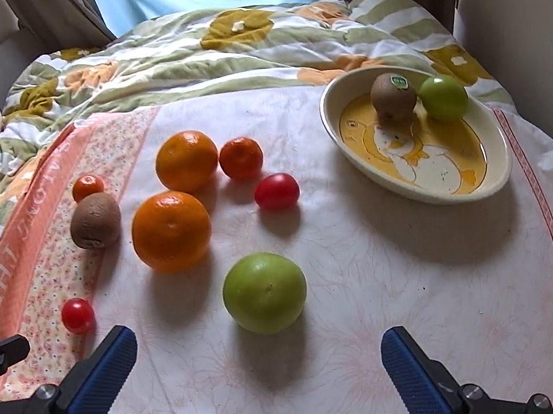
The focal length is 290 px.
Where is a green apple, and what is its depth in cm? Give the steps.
Location: (266, 287)
Edge pixels: (222, 293), (306, 293)
Span in the image = 306 − 222 = 84 px
Actual span ≈ 4.9 cm
Depth = focal length × actual span ÷ span in the image = 290 × 4.9 ÷ 84 = 16.9 cm
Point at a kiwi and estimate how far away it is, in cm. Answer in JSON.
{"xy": [392, 95], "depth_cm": 23.2}
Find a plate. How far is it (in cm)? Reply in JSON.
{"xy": [431, 162], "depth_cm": 22.8}
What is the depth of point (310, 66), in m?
0.635
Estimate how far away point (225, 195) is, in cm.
25.3
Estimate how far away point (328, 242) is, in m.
0.217
